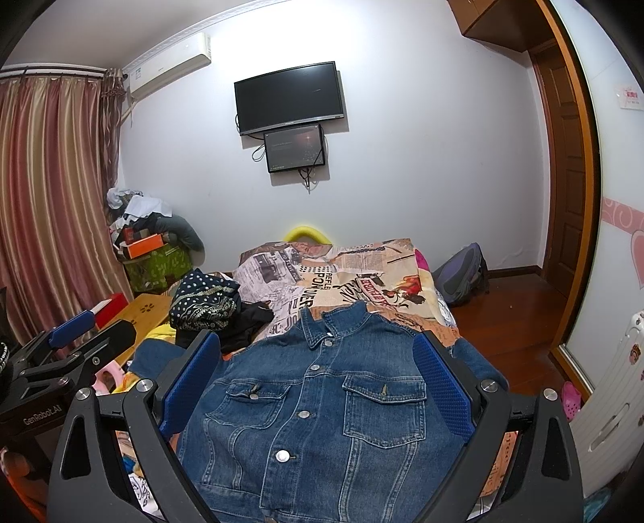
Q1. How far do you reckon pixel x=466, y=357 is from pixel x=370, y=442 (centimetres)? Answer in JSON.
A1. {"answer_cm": 24.5}

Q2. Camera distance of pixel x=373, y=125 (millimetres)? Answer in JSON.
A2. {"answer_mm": 1383}

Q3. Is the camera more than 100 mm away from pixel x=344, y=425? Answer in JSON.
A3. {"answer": true}

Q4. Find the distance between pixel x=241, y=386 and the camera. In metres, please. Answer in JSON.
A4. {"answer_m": 0.422}

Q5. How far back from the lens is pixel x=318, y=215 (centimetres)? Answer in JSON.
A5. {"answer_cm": 167.4}

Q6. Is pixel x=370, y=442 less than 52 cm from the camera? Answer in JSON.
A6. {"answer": true}

